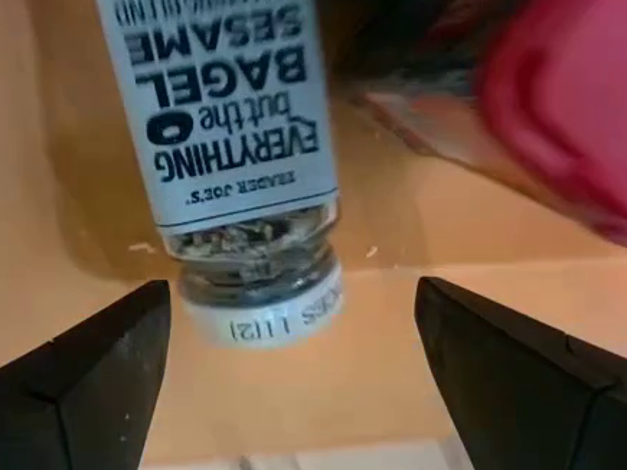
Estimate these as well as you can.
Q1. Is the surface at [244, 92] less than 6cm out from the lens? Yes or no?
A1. no

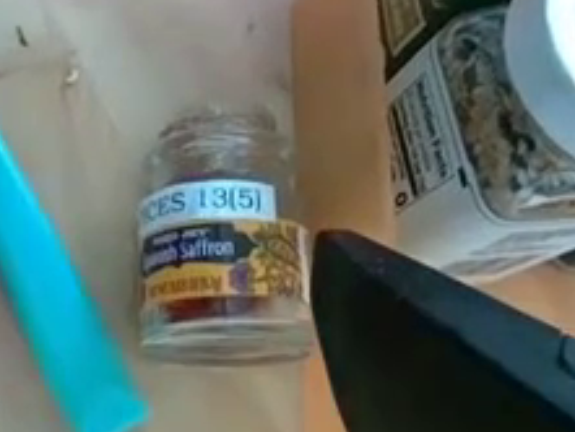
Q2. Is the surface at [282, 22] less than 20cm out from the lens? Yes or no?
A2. no

